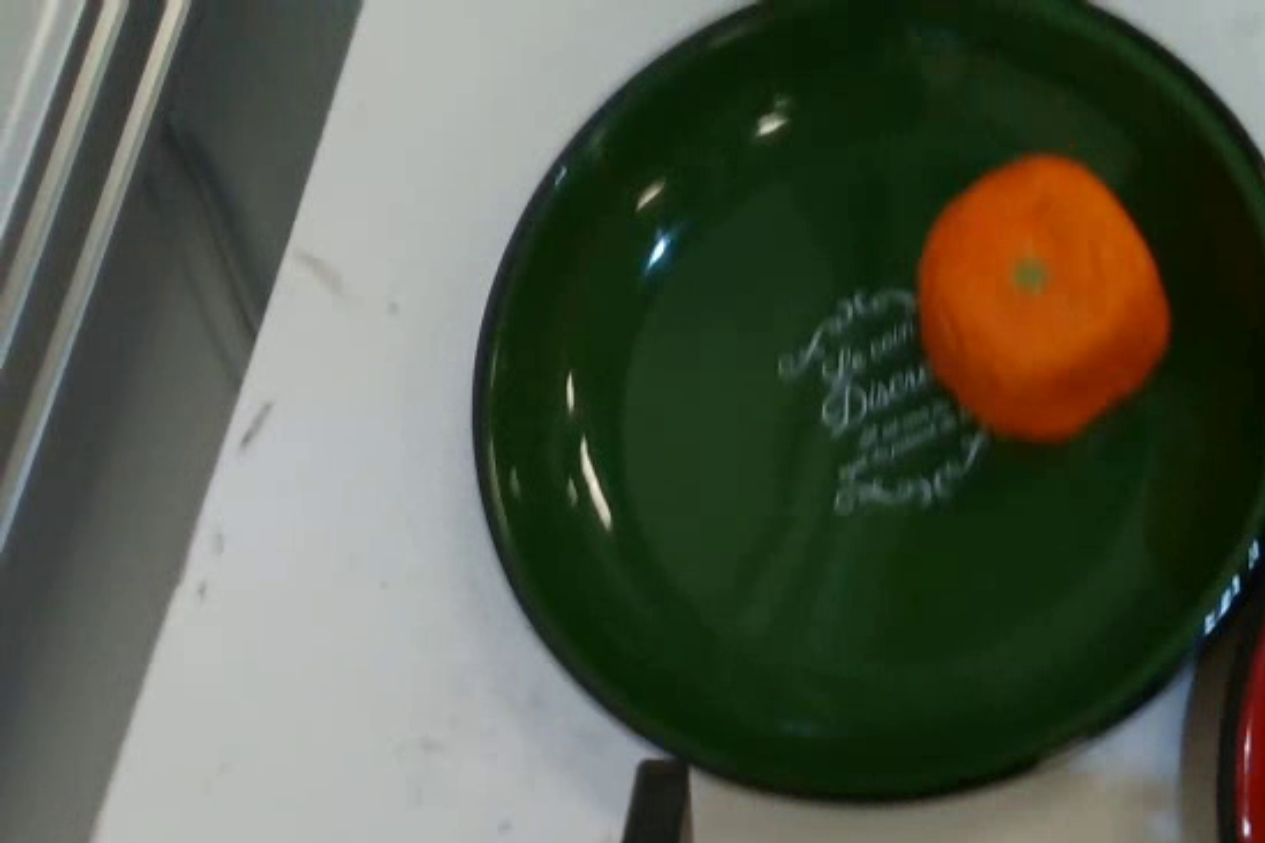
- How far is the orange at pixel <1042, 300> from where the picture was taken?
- It's 34.0 centimeters away.
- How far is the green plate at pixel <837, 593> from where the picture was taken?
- It's 39.0 centimeters away.
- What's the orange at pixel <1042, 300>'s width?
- Roughly 6.1 centimeters.
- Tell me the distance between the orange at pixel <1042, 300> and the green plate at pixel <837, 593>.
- It comes to 10.0 centimeters.
